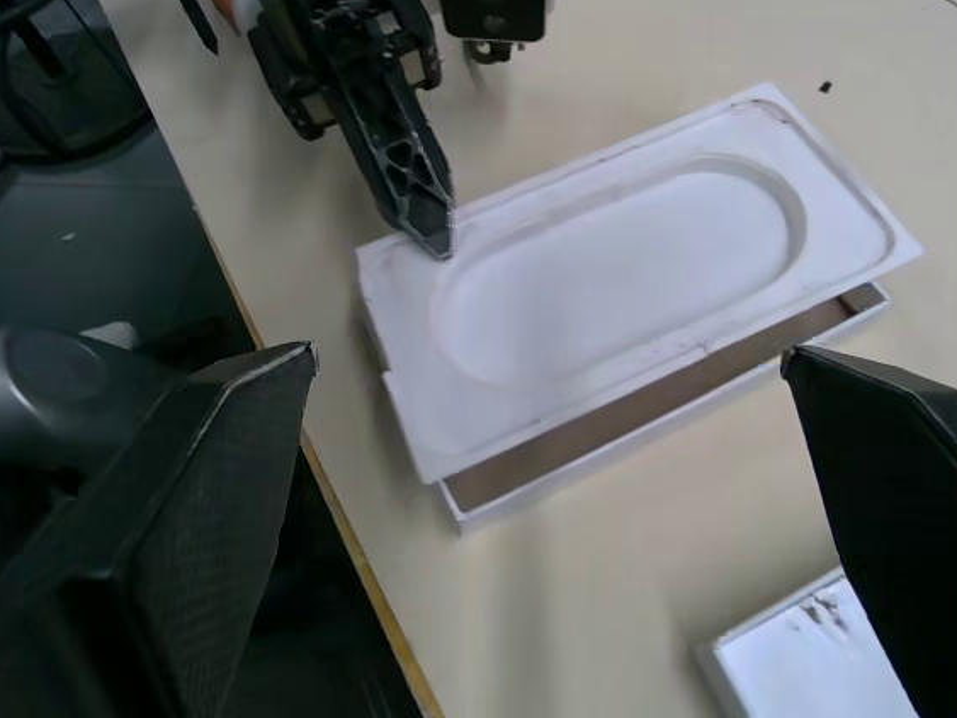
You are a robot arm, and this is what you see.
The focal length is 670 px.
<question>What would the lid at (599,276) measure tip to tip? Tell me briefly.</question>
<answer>Roughly 17.5 cm.</answer>
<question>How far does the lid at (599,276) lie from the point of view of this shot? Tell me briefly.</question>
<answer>23.3 cm or so.</answer>
